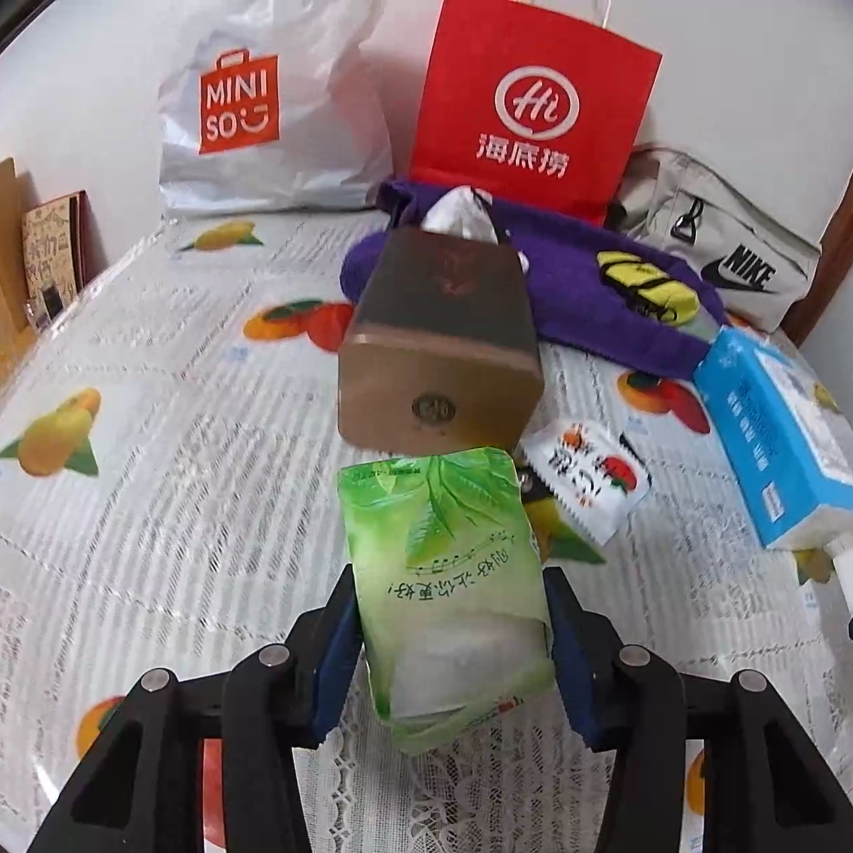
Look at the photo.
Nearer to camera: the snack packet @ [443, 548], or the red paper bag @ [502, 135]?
The snack packet, it seems.
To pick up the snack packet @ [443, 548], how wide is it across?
My estimate is 4.9 centimetres.
